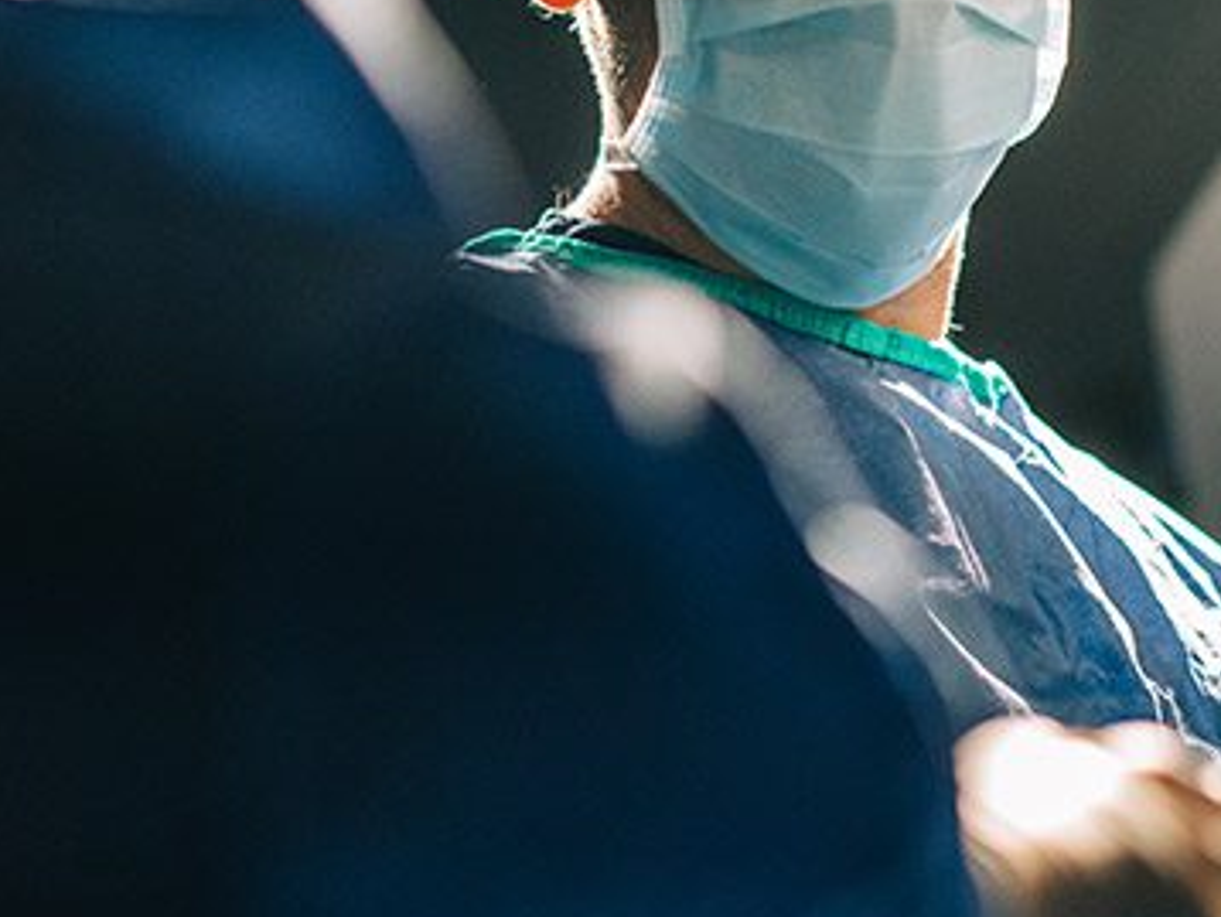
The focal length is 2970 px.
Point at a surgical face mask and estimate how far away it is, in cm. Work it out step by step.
Position in the image: (840, 76)
Endpoints: (608, 158), (1065, 28)
Apparent span = sqrt((1065 - 608)^2 + (158 - 28)^2) = 475 px
Physical span ≈ 17.2 cm
Distance = focal length * physical span / apparent span = 2970 * 17.2 / 475 = 107.5 cm
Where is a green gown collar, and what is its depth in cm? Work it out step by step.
Position in the image: (762, 305)
Endpoints: (468, 243), (1007, 380)
Apparent span = sqrt((1007 - 468)^2 + (380 - 243)^2) = 556 px
Physical span ≈ 20.2 cm
Distance = focal length * physical span / apparent span = 2970 * 20.2 / 556 = 107.9 cm
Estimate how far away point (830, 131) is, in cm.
107.0
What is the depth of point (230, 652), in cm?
50.0
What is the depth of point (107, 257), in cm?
50.8
